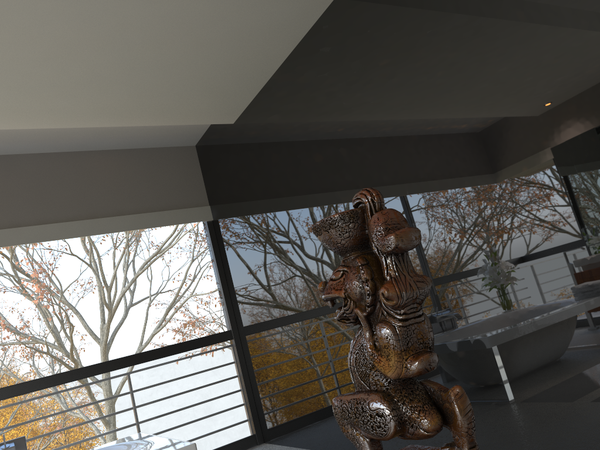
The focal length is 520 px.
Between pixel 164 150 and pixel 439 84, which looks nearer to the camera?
pixel 439 84

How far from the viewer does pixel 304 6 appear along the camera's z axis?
3.16 meters

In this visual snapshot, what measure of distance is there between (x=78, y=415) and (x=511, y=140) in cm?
1814

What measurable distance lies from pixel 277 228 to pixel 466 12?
7.32 ft

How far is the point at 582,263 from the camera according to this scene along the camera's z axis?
205 centimetres

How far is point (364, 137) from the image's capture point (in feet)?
10.1

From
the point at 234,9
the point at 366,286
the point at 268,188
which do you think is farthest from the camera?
the point at 268,188

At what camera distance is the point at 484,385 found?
2.54 m

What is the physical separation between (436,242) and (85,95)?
2.49 metres

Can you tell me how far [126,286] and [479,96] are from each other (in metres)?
16.7

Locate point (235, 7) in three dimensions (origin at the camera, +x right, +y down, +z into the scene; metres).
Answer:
(-0.37, -1.23, 3.00)

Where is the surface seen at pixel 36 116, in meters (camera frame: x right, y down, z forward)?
(-1.82, -0.71, 3.60)

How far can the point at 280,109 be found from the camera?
12.7ft

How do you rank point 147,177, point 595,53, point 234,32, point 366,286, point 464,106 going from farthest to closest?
point 147,177 > point 234,32 > point 464,106 > point 595,53 > point 366,286

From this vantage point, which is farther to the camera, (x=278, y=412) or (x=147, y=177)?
(x=147, y=177)

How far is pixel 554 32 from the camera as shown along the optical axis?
2.04m

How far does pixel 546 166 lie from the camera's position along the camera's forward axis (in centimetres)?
213

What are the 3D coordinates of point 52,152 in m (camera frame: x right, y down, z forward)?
(-2.23, -0.61, 4.68)

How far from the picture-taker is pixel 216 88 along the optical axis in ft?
12.7

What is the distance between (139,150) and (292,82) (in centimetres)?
209

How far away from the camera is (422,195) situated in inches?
108

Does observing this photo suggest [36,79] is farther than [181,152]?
No

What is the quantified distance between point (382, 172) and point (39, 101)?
7.52 ft
